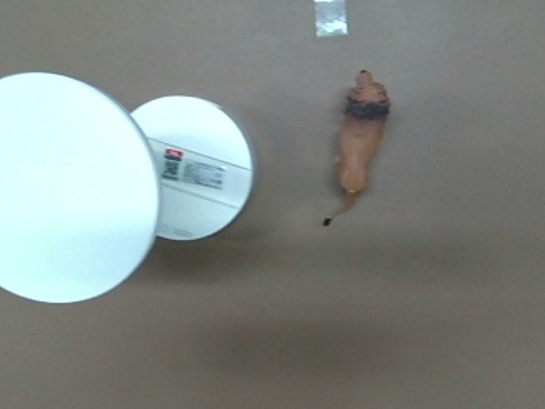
Query: More than 80 cm between the camera and the spot at pixel (321, 289)? (Y/N)
Result: N.
Query: Is the gap between the camera and the lion statue at (361, 146) smaller than 100 cm? (Y/N)
Result: Y.
Query: i need the depth for the spot at pixel (95, 291)
Result: 31.0 cm.
Query: The spot at pixel (168, 335) — depth?
Result: 54.3 cm.
Query: So how far away from us is the spot at pixel (519, 96) in this picture?
Result: 49.3 cm.
Query: the depth at the spot at pixel (498, 106)?
Result: 49.6 cm.
Query: In this picture, how far from the camera is the spot at pixel (226, 300)?
Result: 53.4 cm.
Query: distance camera the spot at pixel (488, 20)
Result: 48.7 cm.
